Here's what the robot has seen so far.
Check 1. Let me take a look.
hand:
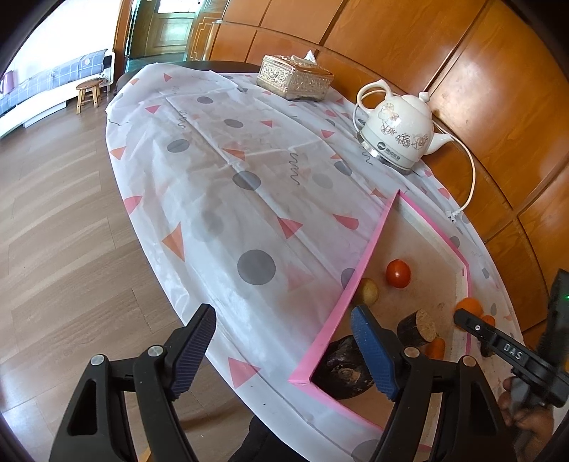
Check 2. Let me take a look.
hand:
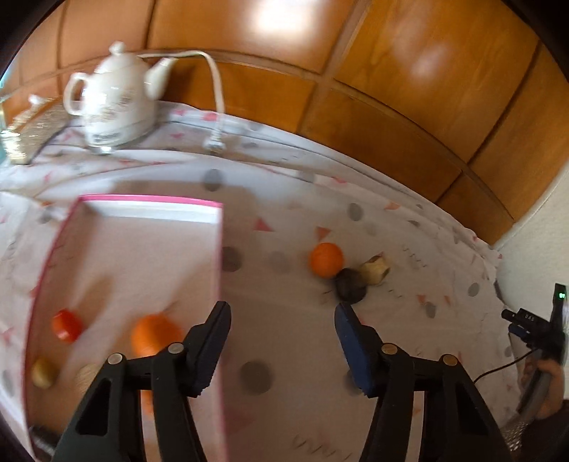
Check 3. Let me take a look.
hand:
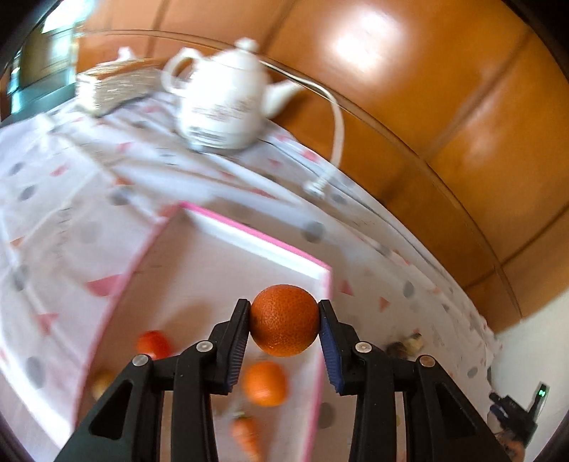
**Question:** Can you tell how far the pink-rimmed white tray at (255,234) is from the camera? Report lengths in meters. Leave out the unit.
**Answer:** 0.236

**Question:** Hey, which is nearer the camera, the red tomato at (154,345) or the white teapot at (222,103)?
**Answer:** red tomato

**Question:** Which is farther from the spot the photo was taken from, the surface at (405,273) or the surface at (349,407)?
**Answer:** surface at (405,273)

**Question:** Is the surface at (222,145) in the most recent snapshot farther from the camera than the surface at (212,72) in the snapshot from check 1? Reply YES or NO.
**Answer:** NO

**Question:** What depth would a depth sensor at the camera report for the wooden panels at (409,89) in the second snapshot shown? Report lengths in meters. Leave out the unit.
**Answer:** 0.274

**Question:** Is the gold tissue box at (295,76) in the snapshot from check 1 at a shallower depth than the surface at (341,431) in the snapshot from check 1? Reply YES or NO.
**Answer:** NO

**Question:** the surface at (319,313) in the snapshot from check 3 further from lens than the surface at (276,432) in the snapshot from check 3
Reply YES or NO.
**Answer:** NO

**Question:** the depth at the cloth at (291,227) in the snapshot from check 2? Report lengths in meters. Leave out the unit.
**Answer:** 0.281

